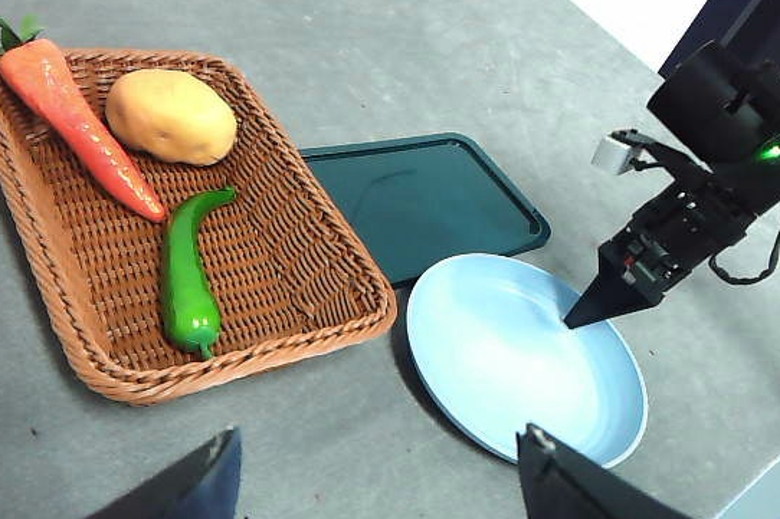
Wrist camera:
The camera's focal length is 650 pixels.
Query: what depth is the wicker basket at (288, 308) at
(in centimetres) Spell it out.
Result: forty-six centimetres
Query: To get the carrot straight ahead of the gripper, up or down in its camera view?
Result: up
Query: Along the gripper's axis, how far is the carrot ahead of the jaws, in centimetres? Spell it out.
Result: thirty-three centimetres
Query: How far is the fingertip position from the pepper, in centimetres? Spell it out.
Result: thirty centimetres
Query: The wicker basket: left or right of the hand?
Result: left
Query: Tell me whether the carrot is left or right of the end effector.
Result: left
